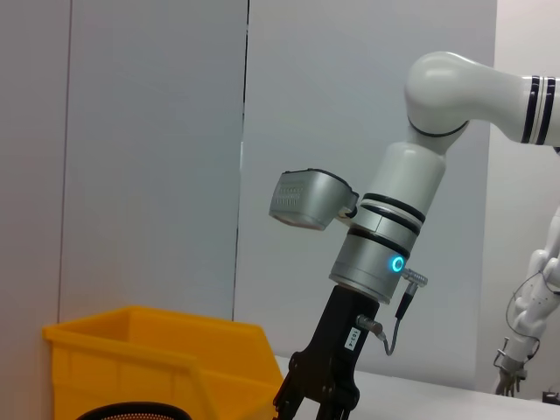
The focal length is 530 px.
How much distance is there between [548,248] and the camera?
2170 millimetres

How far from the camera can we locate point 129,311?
650 millimetres

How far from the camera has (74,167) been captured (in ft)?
1.84

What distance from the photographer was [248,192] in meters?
0.95

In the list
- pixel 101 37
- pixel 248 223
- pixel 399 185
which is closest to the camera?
pixel 399 185

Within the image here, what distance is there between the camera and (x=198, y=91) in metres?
0.80

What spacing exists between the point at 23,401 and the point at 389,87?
2.183 ft

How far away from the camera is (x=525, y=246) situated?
7.892 ft

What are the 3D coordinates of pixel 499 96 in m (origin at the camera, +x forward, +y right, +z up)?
(0.476, 0.198, 0.102)

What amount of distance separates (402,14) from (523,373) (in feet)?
5.30

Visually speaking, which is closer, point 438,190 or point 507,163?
point 438,190

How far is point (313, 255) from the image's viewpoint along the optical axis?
2.972 ft

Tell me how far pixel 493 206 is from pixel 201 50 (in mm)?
2000

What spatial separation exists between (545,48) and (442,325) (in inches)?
78.62

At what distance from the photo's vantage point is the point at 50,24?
20.59 inches

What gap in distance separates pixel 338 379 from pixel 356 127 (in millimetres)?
495

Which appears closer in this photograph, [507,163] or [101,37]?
[101,37]

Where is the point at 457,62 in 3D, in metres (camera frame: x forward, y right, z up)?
(0.480, 0.163, 0.134)

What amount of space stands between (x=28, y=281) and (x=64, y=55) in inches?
8.93

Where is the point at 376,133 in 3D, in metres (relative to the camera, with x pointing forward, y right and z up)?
(0.866, 0.166, 0.128)

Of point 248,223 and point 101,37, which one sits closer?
point 101,37

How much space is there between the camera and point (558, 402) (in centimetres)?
213.2

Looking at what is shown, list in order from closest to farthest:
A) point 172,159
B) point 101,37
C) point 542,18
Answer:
point 101,37, point 172,159, point 542,18
